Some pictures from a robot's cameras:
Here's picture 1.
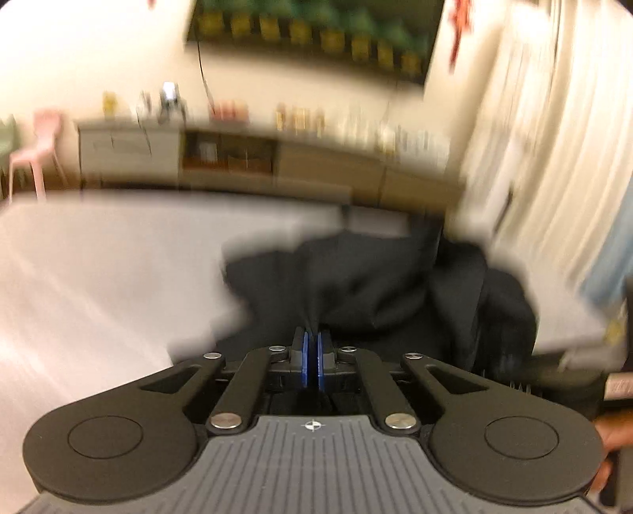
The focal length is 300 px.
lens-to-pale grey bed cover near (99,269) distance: 29 cm
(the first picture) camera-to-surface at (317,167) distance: 150 cm
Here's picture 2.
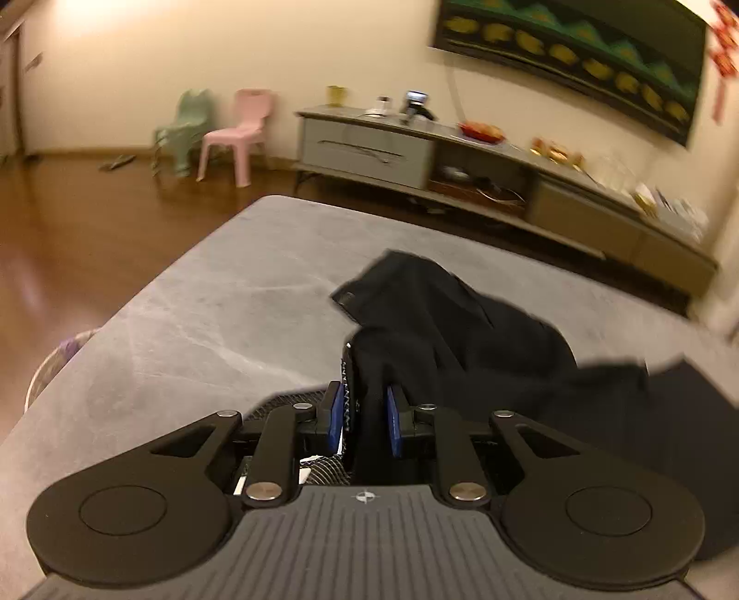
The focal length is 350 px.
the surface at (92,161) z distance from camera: 212 cm
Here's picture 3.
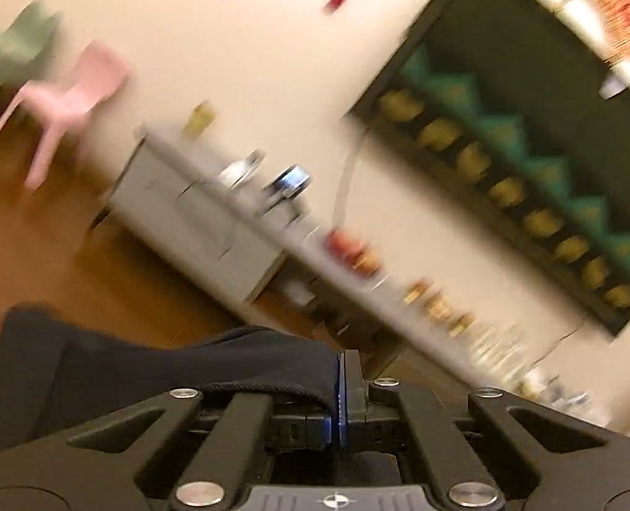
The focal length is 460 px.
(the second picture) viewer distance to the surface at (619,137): 125 cm
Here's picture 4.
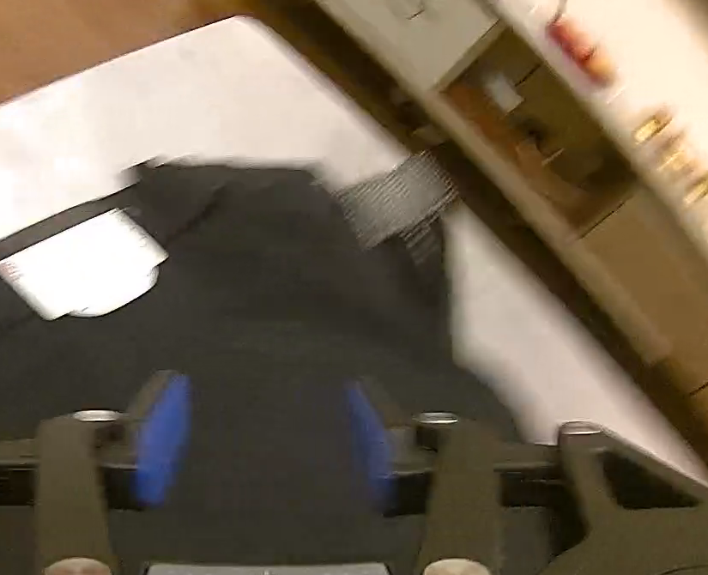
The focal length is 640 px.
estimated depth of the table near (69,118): 34 cm
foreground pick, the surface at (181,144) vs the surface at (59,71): the surface at (181,144)
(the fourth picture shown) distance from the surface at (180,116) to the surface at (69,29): 85 cm
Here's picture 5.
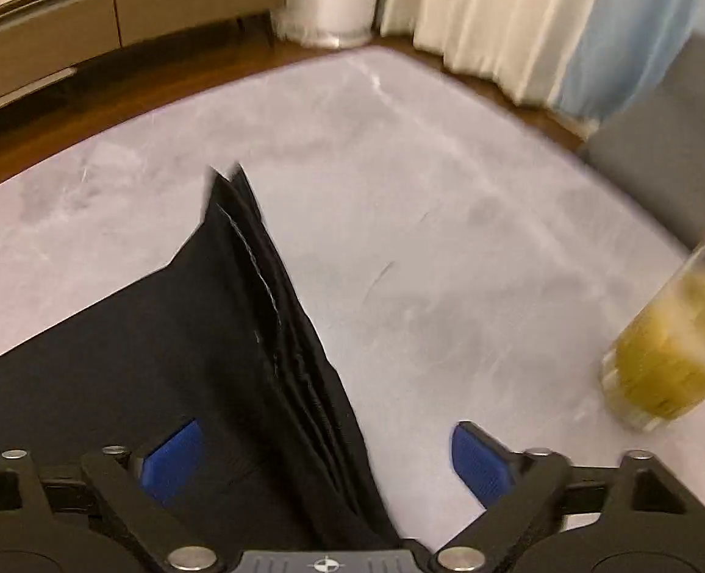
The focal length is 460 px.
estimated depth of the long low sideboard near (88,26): 96 cm
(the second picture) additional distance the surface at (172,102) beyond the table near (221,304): 154 cm
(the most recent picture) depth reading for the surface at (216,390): 21 cm
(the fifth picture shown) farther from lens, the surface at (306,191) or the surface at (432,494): the surface at (306,191)
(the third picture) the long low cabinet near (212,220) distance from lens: 148 cm
